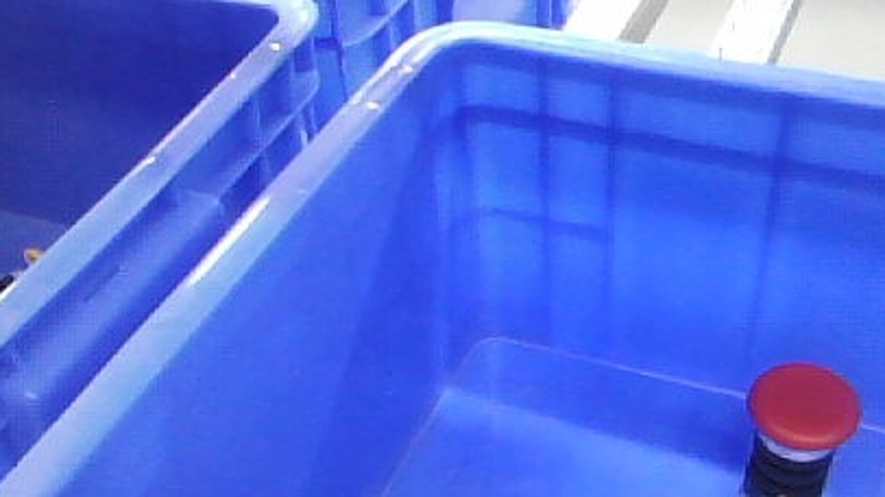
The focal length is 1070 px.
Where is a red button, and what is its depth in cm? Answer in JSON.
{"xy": [807, 406], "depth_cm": 38.3}
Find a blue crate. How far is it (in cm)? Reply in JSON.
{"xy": [495, 319], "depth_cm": 51.3}
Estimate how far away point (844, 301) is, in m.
0.428
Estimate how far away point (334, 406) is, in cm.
40.1
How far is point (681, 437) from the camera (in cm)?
47.3
